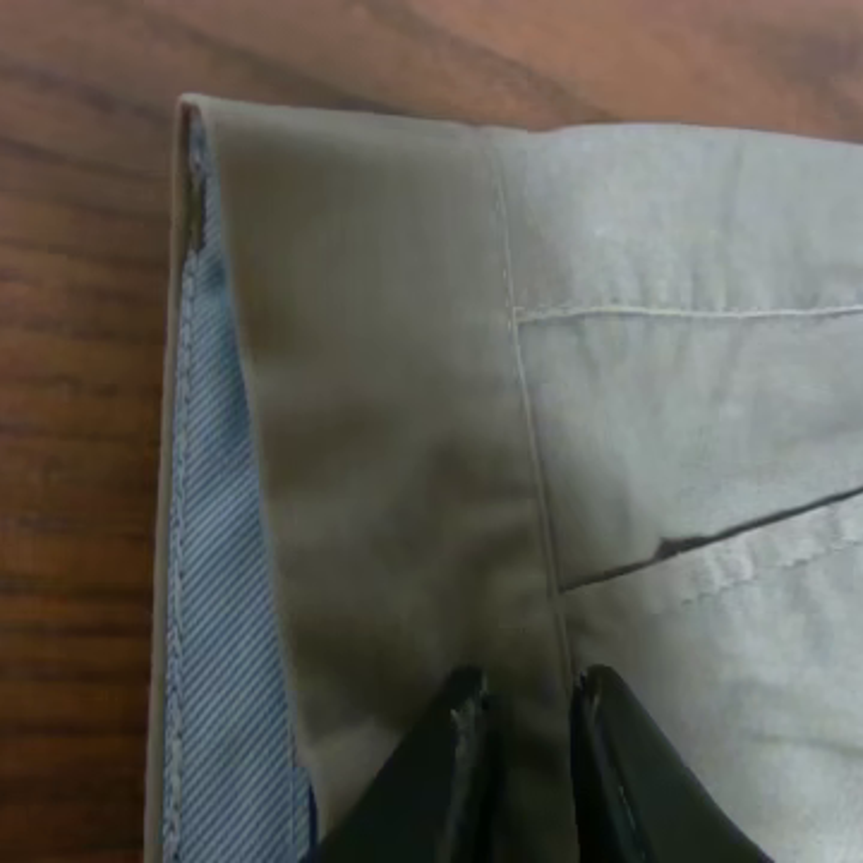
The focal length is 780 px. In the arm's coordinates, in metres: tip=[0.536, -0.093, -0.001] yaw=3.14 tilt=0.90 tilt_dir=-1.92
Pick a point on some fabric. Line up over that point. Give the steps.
Fabric: at (780, 420)
Going straight down, the gripper lands at: (494, 710)
Offset right in the picture ≈ 0.053 m
Offset up in the picture ≈ 0.050 m
Picture right, in the arm's axes = (cos(yaw), sin(yaw)) = (cos(3.14), sin(3.14)) = (-1.000, 0.002)
Picture up, in the arm's axes = (-sin(yaw), cos(yaw)) = (-0.002, -1.000)
Move = offset right · picture right + offset up · picture up = 0.053 · (-1.000, 0.002) + 0.050 · (-0.002, -1.000) = (-0.053, -0.050) m
Goal = tip + move = (0.536, -0.093) + (-0.053, -0.050) = (0.483, -0.143) m
Length of the move = √((-0.053)² + (-0.050)²) = 0.073 m
Lined up to begin with (within 0.02 m)? 0.073 ≥ 0.02, so no
